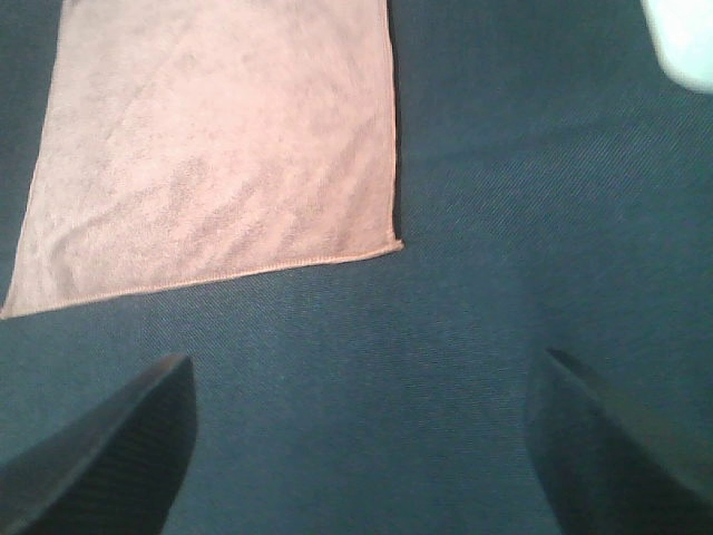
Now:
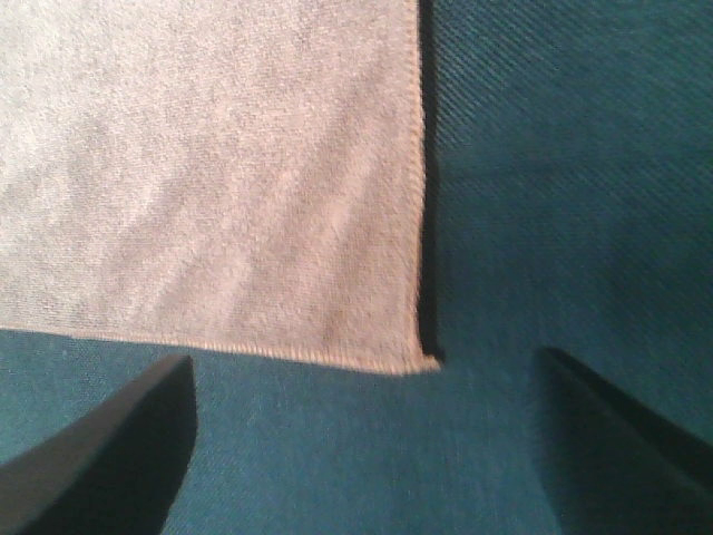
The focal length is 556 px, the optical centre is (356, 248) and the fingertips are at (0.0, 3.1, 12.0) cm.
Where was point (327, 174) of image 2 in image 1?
[345, 166]
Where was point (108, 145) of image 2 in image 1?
[205, 170]
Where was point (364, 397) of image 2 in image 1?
[360, 275]
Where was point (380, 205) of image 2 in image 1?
[373, 176]
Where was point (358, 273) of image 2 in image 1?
[359, 210]
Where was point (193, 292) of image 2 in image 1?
[252, 241]
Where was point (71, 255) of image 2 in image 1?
[161, 238]
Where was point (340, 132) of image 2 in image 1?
[352, 146]
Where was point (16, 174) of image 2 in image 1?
[125, 195]
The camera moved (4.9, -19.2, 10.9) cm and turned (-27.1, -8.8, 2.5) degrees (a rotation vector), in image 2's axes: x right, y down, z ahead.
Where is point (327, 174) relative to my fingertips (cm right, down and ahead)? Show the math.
Match in image 1: (345, 166)
Lens distortion: small
With the camera's turn undone = (345, 166) rotated by (27.1, 8.8, -2.5) degrees = (428, -153)
Parallax in y = -153 − 174 = -327 px
Pixels from centre = -153 − 248 = -401 px
Depth = (focal length × move down − pixels from centre × move ahead) ÷ parallax = (556 × (-19.2) − (-401) × 10.9) ÷ (-327) = (-10675.2 − (-4370.9)) ÷ (-327) = -6304.3 ÷ (-327) = 19.3 cm
Right of the camera = (x − centre x) × depth ÷ focal length = (327 − 356) × 19.3 ÷ 556 = -1.0 cm
Down from the camera = (y − centre y) × depth ÷ focal length = (174 − 248) × 19.3 ÷ 556 = -2.6 cm
From the fingertips = (right, down, depth) − fingertips = (-1.0, -2.6, 19.3) − (0.0, 3.1, 12.0) = (-1.0, -5.7, 7.3) cm
Would the fingertips close on that exact spot? no
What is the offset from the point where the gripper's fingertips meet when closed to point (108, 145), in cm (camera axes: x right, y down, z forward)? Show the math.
Match in image 1: (205, 170)
Lens distortion: small
With the camera's turn undone = (205, 170) rotated by (27.1, 8.8, -2.5) degrees = (264, -128)
Parallax in y = -128 − 145 = -273 px
Pixels from centre = -128 − 248 = -376 px
Depth = (focal length × move down − pixels from centre × move ahead) ÷ parallax = (556 × (-19.2) − (-376) × 10.9) ÷ (-273) = (-10675.2 − (-4098.4)) ÷ (-273) = -6576.8 ÷ (-273) = 24.1 cm
Right of the camera = (x − centre x) × depth ÷ focal length = (108 − 356) × 24.1 ÷ 556 = -10.7 cm
Down from the camera = (y − centre y) × depth ÷ focal length = (145 − 248) × 24.1 ÷ 556 = -4.5 cm
From the fingertips = (right, down, depth) − fingertips = (-10.7, -4.5, 24.1) − (0.0, 3.1, 12.0) = (-10.7, -7.6, 12.1) cm
Would the fingertips close on that exact spot? no
